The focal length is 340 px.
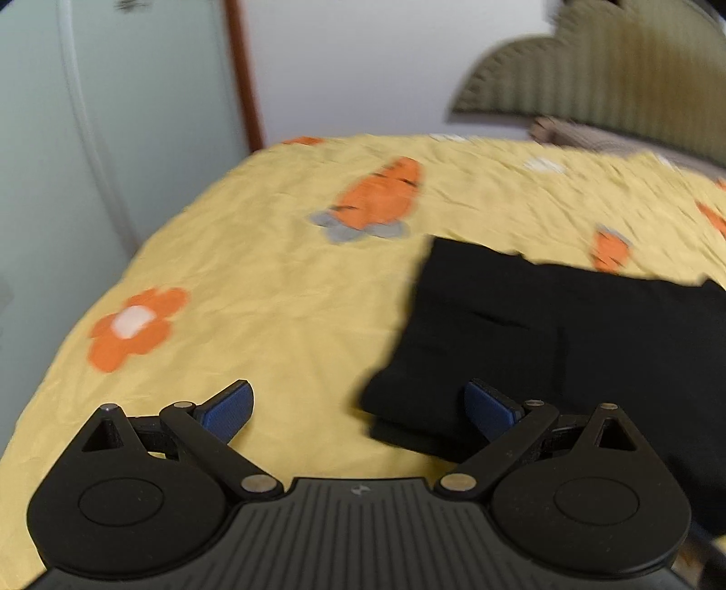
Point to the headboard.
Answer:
[613, 68]

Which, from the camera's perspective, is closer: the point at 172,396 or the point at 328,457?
the point at 328,457

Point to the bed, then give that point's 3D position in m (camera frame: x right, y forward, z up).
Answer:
(272, 282), at (-0.068, 0.254, 0.018)

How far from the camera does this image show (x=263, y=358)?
197 mm

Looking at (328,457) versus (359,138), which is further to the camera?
(359,138)

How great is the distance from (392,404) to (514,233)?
221 mm

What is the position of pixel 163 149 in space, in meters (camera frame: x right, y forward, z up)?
(-0.519, 0.716, 0.410)

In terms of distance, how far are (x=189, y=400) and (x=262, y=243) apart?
0.562ft

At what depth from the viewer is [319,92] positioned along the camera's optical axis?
107.6 centimetres

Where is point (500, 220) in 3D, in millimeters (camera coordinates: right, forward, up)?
(138, 312, 85)

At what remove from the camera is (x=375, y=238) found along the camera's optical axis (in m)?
0.294

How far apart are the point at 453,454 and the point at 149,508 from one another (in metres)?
0.126

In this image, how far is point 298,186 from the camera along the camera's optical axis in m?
0.403

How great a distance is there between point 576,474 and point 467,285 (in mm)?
165

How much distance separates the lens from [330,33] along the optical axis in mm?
923

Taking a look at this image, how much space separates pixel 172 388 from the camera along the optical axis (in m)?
0.177

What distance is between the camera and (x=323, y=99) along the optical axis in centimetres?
109.4

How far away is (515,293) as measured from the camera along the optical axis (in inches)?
8.04

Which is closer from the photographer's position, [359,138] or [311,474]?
[311,474]
